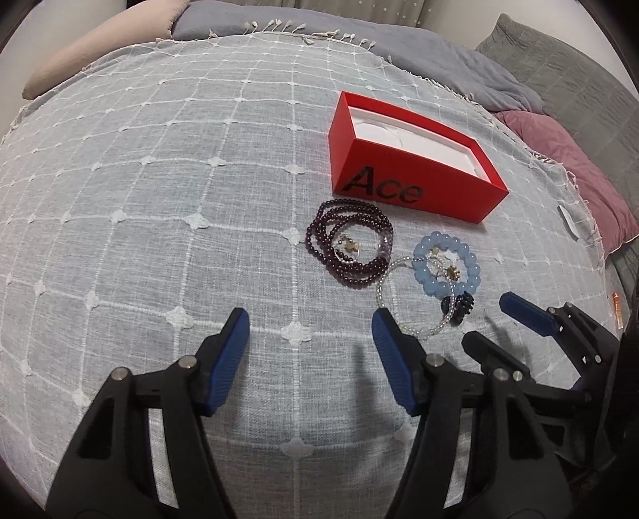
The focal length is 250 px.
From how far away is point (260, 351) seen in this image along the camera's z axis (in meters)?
0.129

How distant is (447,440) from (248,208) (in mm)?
180

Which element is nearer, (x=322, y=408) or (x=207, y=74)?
(x=322, y=408)

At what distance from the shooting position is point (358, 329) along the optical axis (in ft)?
0.484

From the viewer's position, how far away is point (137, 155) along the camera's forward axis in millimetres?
189

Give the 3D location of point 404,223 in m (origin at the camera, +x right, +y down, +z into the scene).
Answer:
(0.084, -0.025, 0.205)

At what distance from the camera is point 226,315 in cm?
13.6

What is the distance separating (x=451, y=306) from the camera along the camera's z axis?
0.163 meters

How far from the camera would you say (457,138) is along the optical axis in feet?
0.759

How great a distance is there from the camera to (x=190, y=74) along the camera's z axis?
304 millimetres

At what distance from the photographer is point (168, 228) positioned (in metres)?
0.156

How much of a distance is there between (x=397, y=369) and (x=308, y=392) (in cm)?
6.6

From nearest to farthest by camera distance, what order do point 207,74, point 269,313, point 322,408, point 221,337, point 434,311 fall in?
point 221,337, point 322,408, point 269,313, point 434,311, point 207,74

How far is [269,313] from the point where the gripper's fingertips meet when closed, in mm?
26

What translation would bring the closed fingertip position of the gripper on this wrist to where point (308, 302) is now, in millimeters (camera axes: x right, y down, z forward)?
(0, -3, 20)

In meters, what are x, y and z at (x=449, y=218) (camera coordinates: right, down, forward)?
(0.144, -0.034, 0.221)

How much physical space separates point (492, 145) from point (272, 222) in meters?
0.515

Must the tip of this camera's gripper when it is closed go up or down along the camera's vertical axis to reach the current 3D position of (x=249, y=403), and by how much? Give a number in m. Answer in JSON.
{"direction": "down", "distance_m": 0.048}

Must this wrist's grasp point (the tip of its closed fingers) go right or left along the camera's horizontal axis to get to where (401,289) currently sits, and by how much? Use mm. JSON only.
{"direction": "right", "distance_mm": 67}

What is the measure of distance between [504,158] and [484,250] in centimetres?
34.3

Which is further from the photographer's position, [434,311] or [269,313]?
[434,311]

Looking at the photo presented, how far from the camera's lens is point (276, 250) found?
166mm

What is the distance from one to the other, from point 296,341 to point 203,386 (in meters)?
0.076

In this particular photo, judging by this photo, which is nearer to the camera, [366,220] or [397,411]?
[397,411]

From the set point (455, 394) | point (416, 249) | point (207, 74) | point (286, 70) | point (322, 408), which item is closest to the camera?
point (455, 394)

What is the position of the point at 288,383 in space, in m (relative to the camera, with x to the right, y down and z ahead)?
(-0.011, 0.073, 0.123)

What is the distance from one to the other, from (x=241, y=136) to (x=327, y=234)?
5.43 inches
